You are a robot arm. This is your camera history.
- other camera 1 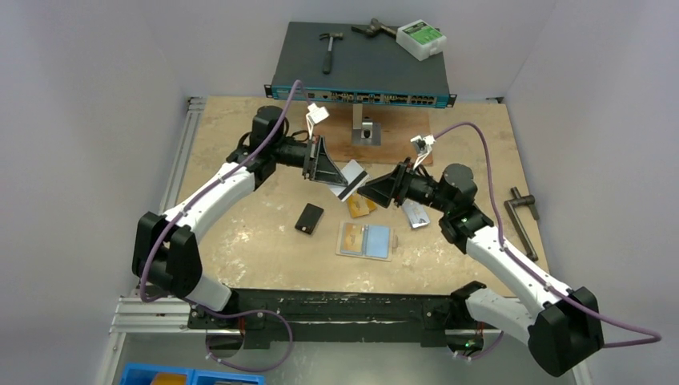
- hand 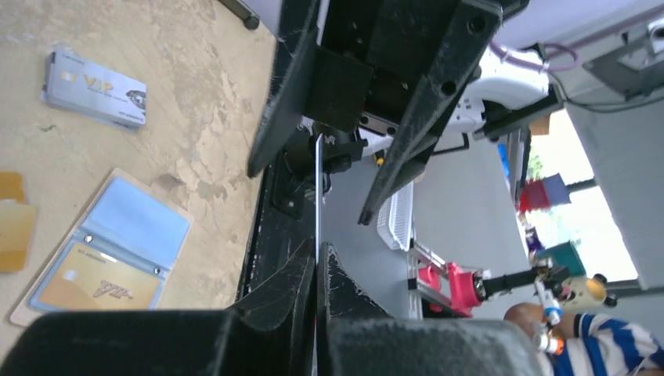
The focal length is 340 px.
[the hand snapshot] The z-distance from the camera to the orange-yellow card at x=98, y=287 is 0.3m.
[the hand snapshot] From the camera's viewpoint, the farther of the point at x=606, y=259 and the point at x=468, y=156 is the point at x=468, y=156.
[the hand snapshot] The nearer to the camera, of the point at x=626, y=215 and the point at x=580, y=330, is the point at x=580, y=330.
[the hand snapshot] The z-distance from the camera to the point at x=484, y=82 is 0.4m.
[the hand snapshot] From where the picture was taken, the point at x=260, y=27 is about 0.7m away.
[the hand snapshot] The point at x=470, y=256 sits 2.5m from the camera.
